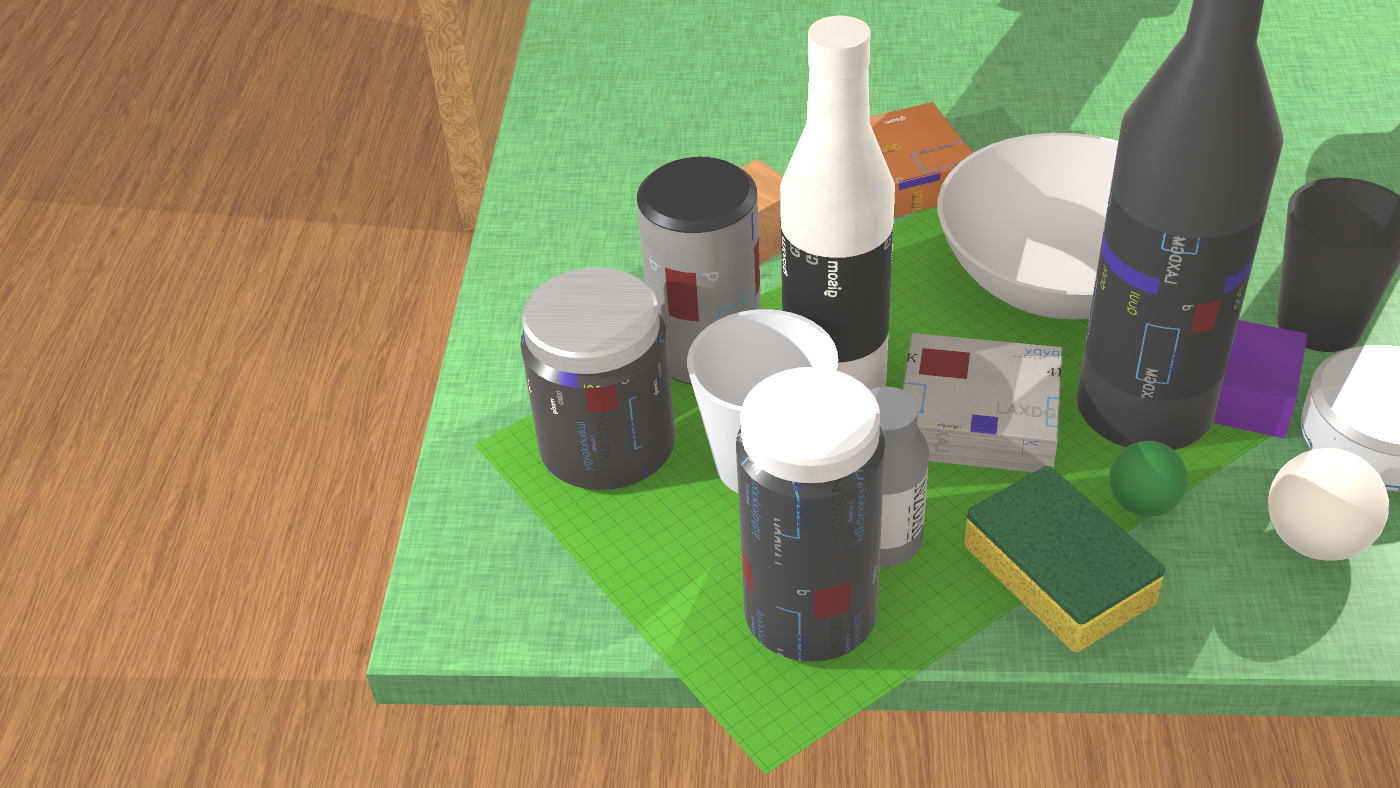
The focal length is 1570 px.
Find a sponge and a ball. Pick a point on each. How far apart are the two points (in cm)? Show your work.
Sponge: at (1063, 558), depth: about 77.5 cm
Ball: at (1148, 478), depth: about 80.3 cm
Offset in the image plane: about 6.3 cm
Depth offset = 80.3 - 77.5 = 2.8 cm
Distance = sqrt(offset in the image plane^2 + depth offset^2) = sqrt(6.3^2 + 2.8^2) = 6.9 cm
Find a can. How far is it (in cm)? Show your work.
Pixel: (699, 247)
Edges: (644, 274), (759, 265)
Size in pixels = sqrt((759 - 644)^2 + (274 - 265)^2) = 115 px
True size: about 6.4 cm
Depth = focal length * true size / size in pixels = 1570 * 6.4 / 115 = 87.4 cm
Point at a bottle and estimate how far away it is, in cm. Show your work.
Pixel: (840, 206)
Edges: (780, 203), (893, 203)
Size in pixels = 893 - 780 = 113 px
True size: about 5.8 cm
Depth = focal length * true size / size in pixels = 1570 * 5.8 / 113 = 80.6 cm
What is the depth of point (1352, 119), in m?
1.07
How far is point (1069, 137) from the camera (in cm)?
98.8
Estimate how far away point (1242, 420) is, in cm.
86.7
